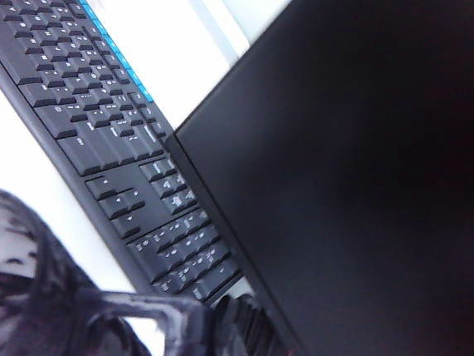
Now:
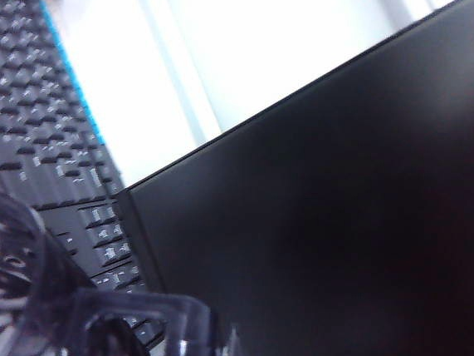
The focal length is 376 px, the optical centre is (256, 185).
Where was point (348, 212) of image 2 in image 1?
[400, 95]
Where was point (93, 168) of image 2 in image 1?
[145, 125]
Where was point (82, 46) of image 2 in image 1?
[115, 14]
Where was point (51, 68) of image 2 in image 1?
[87, 38]
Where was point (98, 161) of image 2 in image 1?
[149, 118]
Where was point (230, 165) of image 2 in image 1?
[263, 79]
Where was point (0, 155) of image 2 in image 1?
[56, 125]
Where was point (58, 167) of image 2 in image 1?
[112, 129]
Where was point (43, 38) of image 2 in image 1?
[73, 11]
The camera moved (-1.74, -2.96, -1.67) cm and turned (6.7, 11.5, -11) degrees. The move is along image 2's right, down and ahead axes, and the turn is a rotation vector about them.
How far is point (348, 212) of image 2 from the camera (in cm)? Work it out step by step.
Same point in image 1: (400, 95)
Lens distortion: small
Without the rotation = (400, 95) rotated by (-6.7, -11.5, 11) degrees = (327, 164)
Shift in y = 164 - 212 = -48 px
Pixels from centre = 164 - 185 = -21 px
Depth = (focal length * move down - pixels from centre * move ahead) / shift = (376 * (-2.96) - (-21) * (-1.67)) / (-48) = (-1112.96 - 35.07) / (-48) = -1148.03 / (-48) = 23.9 cm
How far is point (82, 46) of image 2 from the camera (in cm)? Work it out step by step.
Same point in image 1: (115, 14)
Lens distortion: small
Without the rotation = (115, 14) rotated by (-6.7, -11.5, 11) degrees = (65, 20)
Shift in y = 20 - 46 = -26 px
Pixels from centre = 20 - 185 = -165 px
Depth = (focal length * move down - pixels from centre * move ahead) / shift = (376 * (-2.96) - (-165) * (-1.67)) / (-26) = (-1112.96 - 275.55) / (-26) = -1388.51 / (-26) = 53.4 cm
